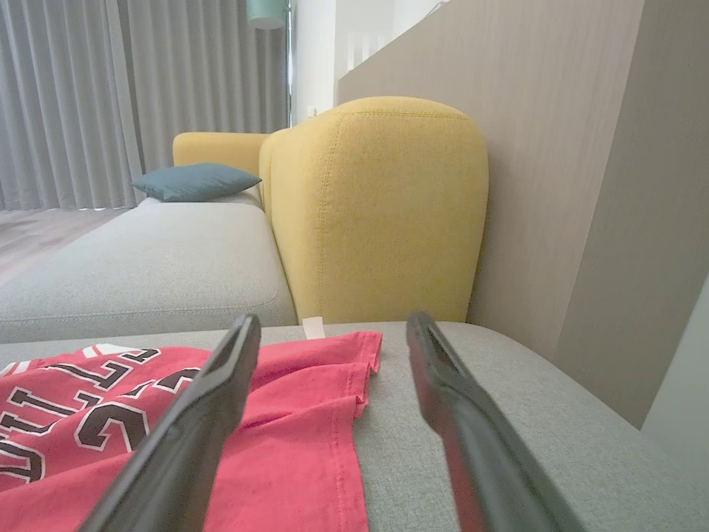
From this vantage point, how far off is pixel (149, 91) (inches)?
126.0 in.
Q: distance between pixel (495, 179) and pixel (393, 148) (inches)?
8.3 in.
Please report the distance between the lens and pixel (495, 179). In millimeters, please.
653 mm.
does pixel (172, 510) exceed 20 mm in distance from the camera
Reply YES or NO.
YES.
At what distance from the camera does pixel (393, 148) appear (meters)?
0.554 m.
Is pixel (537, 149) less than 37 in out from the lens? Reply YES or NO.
YES.
